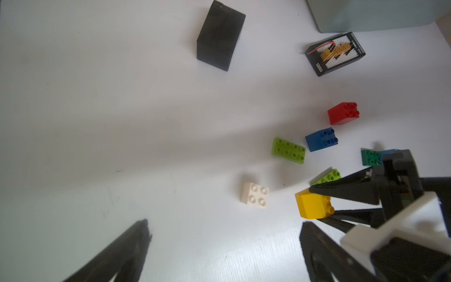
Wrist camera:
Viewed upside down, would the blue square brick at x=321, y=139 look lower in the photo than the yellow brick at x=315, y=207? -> Yes.
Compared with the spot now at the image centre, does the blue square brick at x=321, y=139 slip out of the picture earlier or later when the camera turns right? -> Later.
